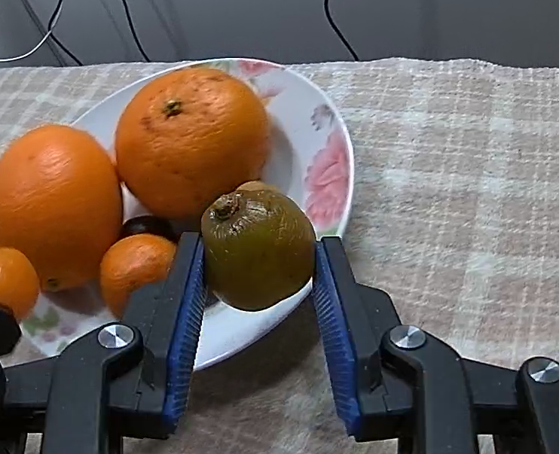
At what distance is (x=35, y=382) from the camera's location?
0.075 m

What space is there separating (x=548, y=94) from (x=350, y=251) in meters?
0.138

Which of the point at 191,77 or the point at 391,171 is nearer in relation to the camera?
the point at 191,77

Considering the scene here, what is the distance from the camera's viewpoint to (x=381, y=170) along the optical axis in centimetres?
21.8

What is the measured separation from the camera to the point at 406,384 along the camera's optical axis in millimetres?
79

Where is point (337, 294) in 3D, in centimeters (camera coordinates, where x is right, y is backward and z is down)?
(1.3, -10.1, 1.5)

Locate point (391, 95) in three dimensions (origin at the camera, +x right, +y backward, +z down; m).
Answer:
(0.062, -0.243, -0.070)

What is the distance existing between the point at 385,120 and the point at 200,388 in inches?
6.28

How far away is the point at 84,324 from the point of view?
0.186 meters

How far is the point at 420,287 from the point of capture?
18.1cm

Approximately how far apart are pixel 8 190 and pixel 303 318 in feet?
0.431

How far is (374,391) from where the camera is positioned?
0.078 m

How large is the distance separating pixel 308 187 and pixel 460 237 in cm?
6.9

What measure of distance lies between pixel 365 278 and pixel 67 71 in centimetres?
31.5

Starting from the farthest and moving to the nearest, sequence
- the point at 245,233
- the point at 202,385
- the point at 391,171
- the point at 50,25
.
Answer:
the point at 50,25, the point at 391,171, the point at 202,385, the point at 245,233

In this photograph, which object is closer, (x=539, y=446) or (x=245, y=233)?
(x=539, y=446)

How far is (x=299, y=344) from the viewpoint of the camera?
7.09 inches

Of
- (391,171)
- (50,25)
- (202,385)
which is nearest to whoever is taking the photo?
(202,385)

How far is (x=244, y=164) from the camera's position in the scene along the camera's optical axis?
191 millimetres

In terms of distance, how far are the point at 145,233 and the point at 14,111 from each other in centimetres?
24.5

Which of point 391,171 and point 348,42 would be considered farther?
point 348,42

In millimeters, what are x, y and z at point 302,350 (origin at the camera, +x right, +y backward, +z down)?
(9, -179, 49)

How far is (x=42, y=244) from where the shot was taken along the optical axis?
167 millimetres
